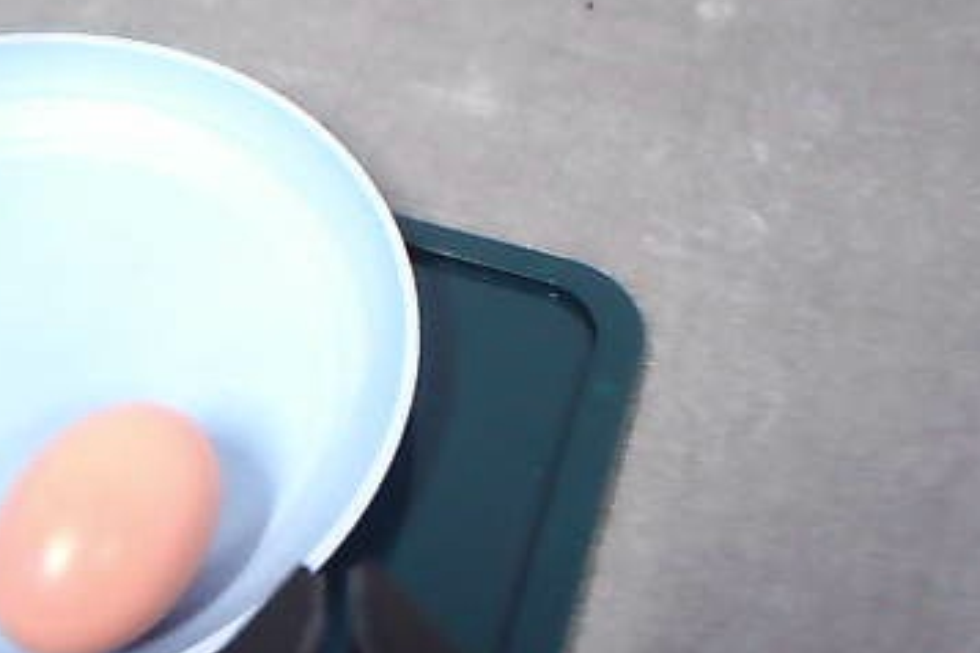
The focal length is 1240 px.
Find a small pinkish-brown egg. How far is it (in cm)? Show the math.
Location: (102, 528)
Edges: (4, 632), (202, 434)
Size in pixels = sqrt((202 - 4)**2 + (632 - 434)**2) = 280 px
Actual size ~ 5.6 cm
Depth = focal length * actual size / size in pixels = 1240 * 5.6 / 280 = 24.8 cm
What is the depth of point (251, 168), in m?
0.34
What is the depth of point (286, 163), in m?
0.34
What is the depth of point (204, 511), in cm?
25.9
